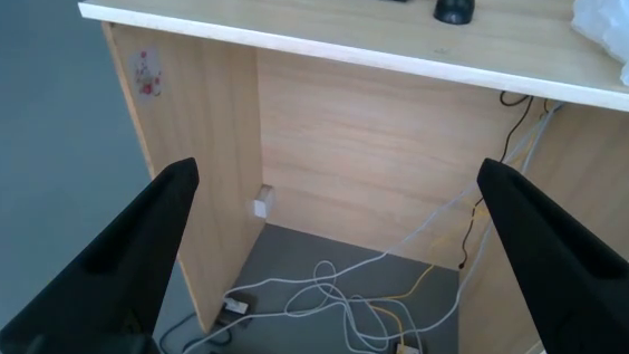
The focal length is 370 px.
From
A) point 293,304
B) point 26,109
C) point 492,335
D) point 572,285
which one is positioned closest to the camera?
point 572,285

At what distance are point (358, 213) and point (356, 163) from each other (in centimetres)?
21.6

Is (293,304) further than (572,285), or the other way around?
(293,304)

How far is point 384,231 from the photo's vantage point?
1259 mm

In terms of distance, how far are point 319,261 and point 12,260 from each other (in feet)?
3.41

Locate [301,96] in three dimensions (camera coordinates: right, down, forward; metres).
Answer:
(-0.034, -0.214, 0.992)

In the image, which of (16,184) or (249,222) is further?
(16,184)

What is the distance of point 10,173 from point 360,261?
145.2 centimetres

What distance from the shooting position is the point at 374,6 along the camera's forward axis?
1.705 feet

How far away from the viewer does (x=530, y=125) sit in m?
0.86

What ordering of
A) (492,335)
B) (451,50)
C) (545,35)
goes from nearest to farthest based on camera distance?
(451,50)
(545,35)
(492,335)

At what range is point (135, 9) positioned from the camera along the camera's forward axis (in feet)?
1.50

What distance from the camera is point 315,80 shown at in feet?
3.12

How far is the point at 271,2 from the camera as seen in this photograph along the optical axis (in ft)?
1.66

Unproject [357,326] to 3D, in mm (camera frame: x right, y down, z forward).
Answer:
(134, 467, 1141)

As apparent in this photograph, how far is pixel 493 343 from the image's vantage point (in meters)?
0.89

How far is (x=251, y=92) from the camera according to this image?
38.04 inches

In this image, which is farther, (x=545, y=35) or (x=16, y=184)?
(x=16, y=184)

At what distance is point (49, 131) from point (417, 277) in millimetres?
1706

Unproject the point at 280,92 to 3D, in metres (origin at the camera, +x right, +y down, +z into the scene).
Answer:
(-0.091, -0.227, 0.997)

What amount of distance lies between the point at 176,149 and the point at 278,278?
0.68 meters

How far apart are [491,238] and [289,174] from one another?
626 mm

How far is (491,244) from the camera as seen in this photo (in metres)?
1.03
